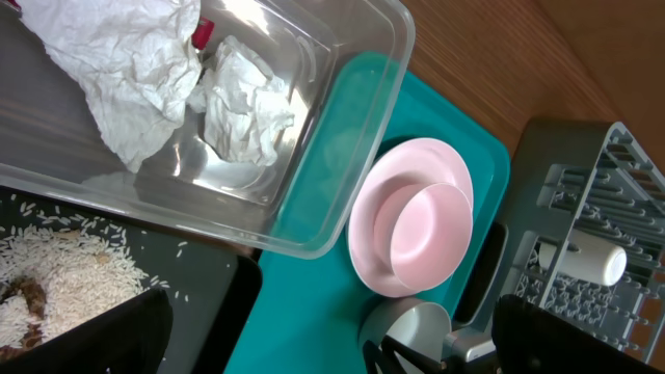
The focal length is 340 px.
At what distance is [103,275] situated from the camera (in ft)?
0.841

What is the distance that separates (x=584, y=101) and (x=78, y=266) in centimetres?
71.4

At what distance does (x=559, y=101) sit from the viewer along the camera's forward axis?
0.525 m

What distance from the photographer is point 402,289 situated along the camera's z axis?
15.64 inches

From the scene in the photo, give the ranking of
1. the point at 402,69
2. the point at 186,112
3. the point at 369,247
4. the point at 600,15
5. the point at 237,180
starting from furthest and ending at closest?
the point at 600,15 → the point at 369,247 → the point at 237,180 → the point at 186,112 → the point at 402,69

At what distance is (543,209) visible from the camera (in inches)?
17.37

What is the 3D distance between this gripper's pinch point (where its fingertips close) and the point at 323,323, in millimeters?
300

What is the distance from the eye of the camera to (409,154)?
0.377 metres

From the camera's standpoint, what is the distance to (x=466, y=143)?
434 millimetres

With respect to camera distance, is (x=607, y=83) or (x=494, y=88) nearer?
(x=494, y=88)

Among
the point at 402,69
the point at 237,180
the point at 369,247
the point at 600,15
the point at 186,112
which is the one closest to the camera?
the point at 402,69

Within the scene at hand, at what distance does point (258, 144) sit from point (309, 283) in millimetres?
162

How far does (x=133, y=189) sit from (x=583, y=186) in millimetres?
488

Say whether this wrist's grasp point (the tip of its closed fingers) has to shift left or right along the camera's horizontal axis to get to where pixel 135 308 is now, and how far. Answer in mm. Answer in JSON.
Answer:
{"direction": "left", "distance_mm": 46}

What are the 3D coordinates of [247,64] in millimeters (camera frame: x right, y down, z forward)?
(-61, -88, 240)

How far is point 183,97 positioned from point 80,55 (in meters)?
0.059

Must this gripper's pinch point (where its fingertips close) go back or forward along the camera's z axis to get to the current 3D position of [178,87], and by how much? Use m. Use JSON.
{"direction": "forward", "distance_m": 0.124}

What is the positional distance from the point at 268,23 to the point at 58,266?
0.806ft

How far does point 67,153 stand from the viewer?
23.3cm

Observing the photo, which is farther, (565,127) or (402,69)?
(565,127)

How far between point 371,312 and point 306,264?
0.368ft

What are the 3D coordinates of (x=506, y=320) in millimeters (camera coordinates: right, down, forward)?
(46, 35, 89)

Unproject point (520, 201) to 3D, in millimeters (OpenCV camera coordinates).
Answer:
(259, 18, 467)

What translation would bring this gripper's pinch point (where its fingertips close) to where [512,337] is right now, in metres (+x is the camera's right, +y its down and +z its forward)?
(0.047, 0.005, -0.009)

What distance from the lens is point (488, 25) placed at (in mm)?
418

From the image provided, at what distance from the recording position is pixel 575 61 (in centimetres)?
52.5

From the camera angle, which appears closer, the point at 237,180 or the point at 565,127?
the point at 237,180
